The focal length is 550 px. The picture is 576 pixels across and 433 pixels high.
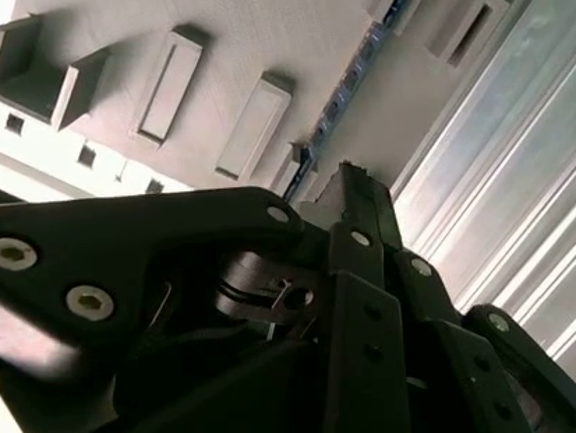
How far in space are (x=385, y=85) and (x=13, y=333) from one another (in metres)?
0.241

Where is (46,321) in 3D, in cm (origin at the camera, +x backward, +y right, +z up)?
(-7.1, -3.0, -1.3)

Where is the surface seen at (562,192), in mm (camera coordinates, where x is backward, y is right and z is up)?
(-310, 158, 14)

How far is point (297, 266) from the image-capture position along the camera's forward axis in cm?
11.6

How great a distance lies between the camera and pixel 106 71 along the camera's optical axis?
0.926 feet

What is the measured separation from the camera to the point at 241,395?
0.076m

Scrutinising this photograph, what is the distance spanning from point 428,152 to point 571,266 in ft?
0.396

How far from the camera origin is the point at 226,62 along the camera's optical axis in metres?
0.278

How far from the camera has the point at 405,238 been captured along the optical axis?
32.5cm

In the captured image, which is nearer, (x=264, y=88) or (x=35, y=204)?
(x=35, y=204)

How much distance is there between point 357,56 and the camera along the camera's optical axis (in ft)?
0.886

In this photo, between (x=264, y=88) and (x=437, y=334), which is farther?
(x=264, y=88)

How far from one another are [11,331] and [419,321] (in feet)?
0.236

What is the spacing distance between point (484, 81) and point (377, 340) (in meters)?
0.230

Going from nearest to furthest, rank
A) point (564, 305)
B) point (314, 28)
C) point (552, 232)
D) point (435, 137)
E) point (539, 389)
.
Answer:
point (539, 389) < point (314, 28) < point (435, 137) < point (552, 232) < point (564, 305)

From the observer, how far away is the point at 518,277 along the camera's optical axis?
13.20 inches

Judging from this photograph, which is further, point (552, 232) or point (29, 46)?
point (552, 232)

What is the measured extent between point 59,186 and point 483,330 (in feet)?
0.874

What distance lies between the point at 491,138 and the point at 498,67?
3.8 cm

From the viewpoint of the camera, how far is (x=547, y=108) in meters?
0.290

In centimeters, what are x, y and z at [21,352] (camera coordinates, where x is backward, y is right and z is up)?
(-7.3, -3.5, -1.8)

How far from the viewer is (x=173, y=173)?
306mm

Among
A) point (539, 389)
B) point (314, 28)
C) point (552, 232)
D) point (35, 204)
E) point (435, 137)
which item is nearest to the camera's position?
point (35, 204)
